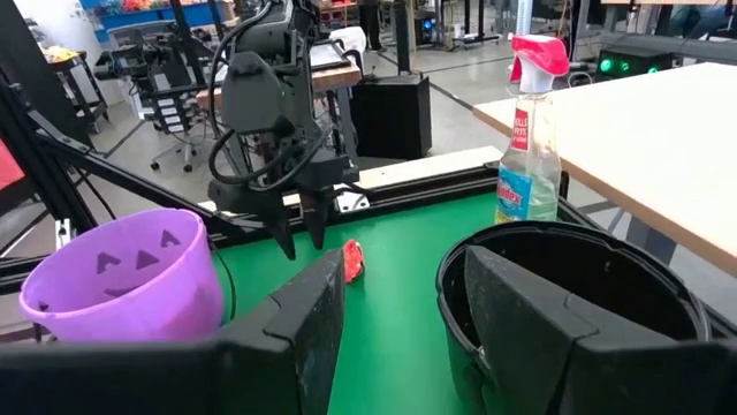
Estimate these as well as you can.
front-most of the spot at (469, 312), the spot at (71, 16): The spot at (469, 312).
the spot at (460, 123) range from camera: 320.7 cm.
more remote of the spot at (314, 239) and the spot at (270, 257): The spot at (270, 257).
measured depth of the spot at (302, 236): 61.7 cm.
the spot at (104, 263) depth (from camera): 45.4 cm.
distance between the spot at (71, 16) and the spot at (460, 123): 412.0 cm.
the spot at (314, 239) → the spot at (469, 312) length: 22.7 cm.
